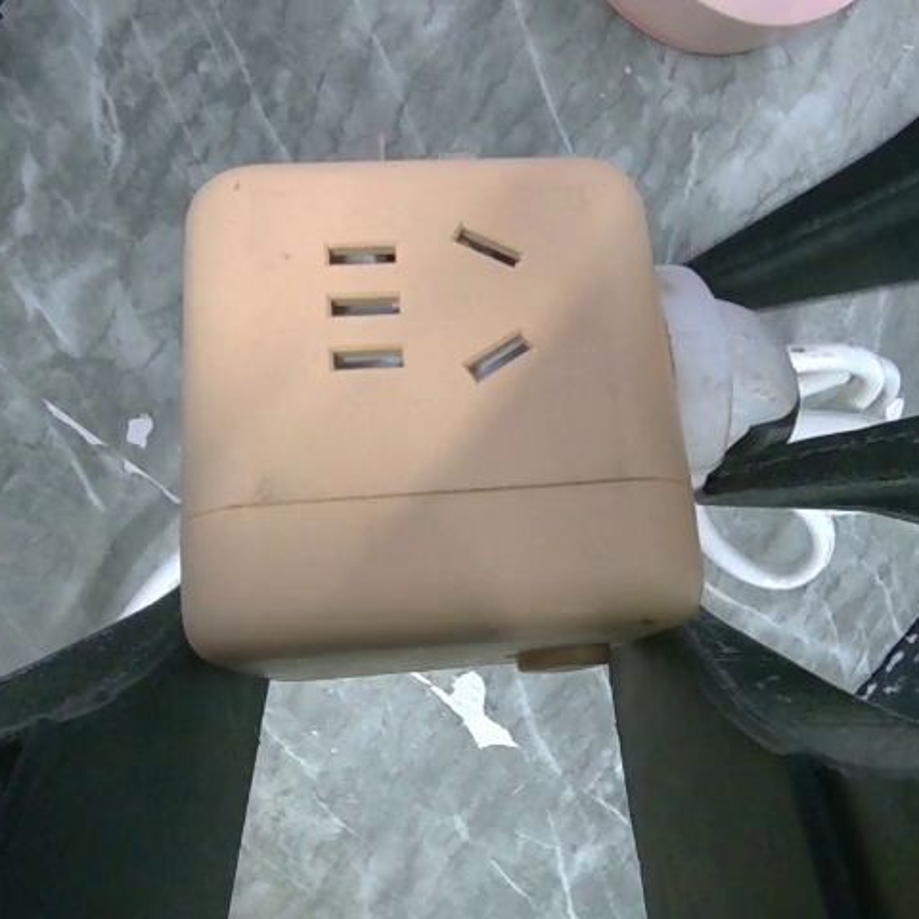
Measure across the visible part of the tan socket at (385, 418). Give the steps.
True span: about 5.3 cm
Opposite edges: (182, 425), (676, 409)
Span in the image = sqrt((676 - 182)^2 + (425 - 409)^2) = 494 px
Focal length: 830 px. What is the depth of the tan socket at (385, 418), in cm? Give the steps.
Distance = focal length * true span / span in the image = 830 * 5.3 / 494 = 8.9 cm
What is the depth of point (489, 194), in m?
0.096
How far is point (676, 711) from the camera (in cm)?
9.7
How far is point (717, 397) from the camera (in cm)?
10.6
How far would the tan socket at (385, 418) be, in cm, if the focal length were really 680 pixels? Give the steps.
Distance = focal length * true span / span in the image = 680 * 5.3 / 494 = 7.3 cm
